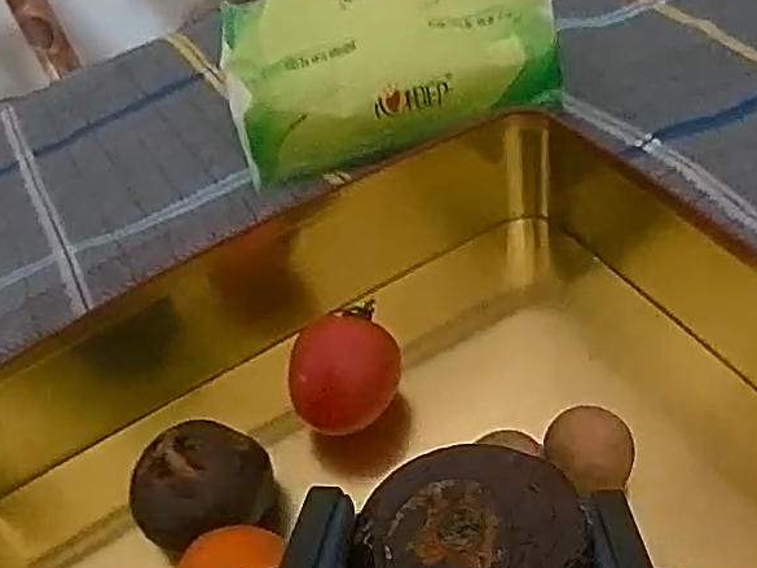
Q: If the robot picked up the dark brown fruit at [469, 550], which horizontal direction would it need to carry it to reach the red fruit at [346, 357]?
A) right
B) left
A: B
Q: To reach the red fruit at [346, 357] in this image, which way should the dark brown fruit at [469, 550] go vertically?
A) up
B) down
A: A
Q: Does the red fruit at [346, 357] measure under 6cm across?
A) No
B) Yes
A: B
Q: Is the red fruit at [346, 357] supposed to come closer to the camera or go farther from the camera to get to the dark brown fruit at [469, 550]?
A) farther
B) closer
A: B
